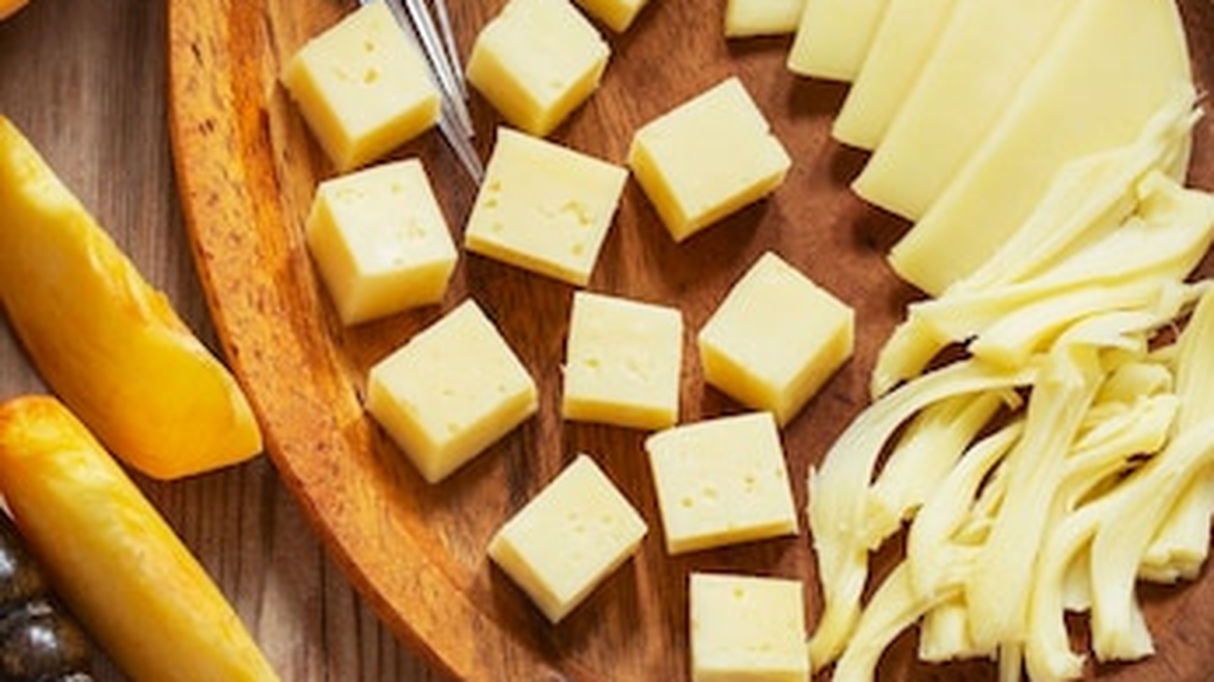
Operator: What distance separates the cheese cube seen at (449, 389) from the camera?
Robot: 36.8 inches
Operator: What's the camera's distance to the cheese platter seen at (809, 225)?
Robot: 38.2 inches
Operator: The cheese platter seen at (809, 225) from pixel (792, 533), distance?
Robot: 2.7 inches
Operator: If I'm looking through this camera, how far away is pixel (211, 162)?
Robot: 37.5 inches
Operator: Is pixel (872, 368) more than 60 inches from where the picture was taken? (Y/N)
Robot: N
